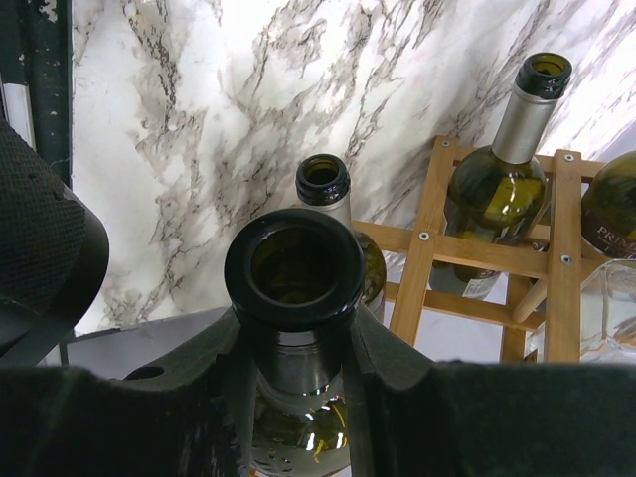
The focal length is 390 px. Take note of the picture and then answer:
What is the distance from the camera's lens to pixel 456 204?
32.0 cm

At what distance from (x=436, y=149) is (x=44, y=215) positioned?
12.65 inches

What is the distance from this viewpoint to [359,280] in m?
0.09

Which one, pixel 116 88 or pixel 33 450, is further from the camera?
pixel 116 88

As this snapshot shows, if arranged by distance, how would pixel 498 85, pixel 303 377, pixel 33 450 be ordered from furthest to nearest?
pixel 498 85 > pixel 303 377 > pixel 33 450

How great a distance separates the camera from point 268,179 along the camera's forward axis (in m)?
0.30

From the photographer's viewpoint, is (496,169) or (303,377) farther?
(496,169)

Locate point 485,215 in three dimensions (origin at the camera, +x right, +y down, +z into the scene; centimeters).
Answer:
(13.0, -2.1, 30.8)

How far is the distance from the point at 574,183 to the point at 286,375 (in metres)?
0.32

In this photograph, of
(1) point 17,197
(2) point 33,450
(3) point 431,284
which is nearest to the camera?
(2) point 33,450

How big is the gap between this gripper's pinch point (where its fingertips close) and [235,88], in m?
0.15

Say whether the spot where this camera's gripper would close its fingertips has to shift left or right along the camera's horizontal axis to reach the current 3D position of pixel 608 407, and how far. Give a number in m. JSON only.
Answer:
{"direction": "right", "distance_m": 0.029}

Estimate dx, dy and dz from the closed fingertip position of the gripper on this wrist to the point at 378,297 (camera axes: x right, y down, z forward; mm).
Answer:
(46, 20, 127)

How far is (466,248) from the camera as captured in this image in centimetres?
30.7

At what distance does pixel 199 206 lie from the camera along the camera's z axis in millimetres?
290

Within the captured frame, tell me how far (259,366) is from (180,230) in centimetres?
22.0

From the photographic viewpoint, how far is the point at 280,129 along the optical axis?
10.77 inches

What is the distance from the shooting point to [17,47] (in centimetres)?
17.2

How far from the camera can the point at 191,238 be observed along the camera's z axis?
0.31m

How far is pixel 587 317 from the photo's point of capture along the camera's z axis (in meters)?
0.26

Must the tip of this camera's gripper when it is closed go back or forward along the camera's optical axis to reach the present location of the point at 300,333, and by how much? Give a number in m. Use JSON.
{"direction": "back", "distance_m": 0.060}

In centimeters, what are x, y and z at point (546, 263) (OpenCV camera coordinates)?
(17.2, 1.7, 29.6)

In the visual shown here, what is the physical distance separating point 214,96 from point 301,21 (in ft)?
0.22

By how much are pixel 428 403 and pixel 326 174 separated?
0.614 ft

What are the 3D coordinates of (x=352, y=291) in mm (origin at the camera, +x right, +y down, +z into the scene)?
(7, 12, 91)

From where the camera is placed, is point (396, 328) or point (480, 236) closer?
point (396, 328)

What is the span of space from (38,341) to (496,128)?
42.6 centimetres
